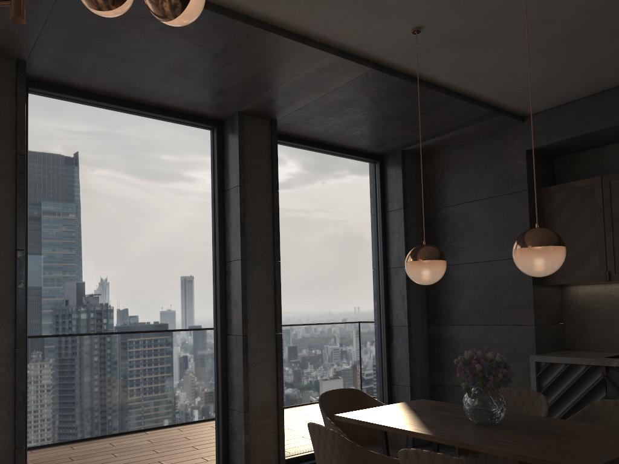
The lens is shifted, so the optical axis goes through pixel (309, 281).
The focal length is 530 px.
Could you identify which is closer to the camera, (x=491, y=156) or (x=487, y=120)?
(x=487, y=120)

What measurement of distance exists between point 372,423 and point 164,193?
246 cm

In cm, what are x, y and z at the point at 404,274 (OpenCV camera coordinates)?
(96, -6, 541)

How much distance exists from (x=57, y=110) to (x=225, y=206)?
140cm

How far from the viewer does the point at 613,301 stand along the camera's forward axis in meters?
4.59

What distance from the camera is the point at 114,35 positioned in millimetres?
3102

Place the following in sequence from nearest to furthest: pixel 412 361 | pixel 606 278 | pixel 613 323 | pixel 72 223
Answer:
1. pixel 72 223
2. pixel 606 278
3. pixel 613 323
4. pixel 412 361

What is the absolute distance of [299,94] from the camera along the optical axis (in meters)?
4.01

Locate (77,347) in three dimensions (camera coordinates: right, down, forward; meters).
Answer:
(-1.62, 0.46, 3.73)

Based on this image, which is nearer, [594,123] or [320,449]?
[320,449]

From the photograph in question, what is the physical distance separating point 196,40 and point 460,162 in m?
3.03

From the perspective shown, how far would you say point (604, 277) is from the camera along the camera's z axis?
4303mm

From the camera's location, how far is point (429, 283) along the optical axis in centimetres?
309

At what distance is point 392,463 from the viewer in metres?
2.41

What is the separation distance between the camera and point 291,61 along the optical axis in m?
3.48

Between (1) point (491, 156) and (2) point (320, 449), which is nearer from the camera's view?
(2) point (320, 449)

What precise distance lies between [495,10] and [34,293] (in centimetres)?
337

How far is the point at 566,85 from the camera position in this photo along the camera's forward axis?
13.4ft

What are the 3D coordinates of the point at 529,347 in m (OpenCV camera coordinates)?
(1.93, 0.58, 4.68)

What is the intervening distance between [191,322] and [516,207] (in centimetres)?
302

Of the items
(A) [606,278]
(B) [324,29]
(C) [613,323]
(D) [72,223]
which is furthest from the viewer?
(C) [613,323]

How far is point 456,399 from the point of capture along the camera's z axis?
17.3 feet

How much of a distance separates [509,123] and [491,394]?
2.98 meters
